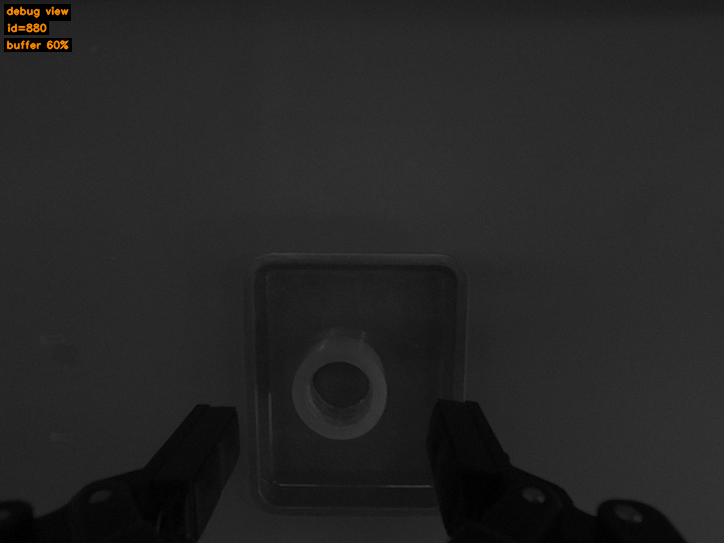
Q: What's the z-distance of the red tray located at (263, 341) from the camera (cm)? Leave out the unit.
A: 53.7
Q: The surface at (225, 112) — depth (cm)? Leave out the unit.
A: 51.6
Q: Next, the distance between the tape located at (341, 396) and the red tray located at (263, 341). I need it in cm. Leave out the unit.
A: 12.1
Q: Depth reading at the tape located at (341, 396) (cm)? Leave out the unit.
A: 55.7
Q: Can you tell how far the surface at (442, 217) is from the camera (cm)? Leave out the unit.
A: 52.8
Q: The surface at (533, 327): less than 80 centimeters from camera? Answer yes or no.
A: yes
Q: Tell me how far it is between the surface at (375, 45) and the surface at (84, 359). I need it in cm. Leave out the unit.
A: 52.9
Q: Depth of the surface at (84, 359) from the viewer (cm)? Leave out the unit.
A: 55.5
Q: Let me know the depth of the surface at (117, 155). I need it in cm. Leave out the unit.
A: 52.3
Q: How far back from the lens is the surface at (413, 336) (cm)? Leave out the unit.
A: 54.6
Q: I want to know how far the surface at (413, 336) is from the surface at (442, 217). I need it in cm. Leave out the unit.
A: 15.1
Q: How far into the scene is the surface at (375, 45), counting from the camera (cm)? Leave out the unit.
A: 50.5
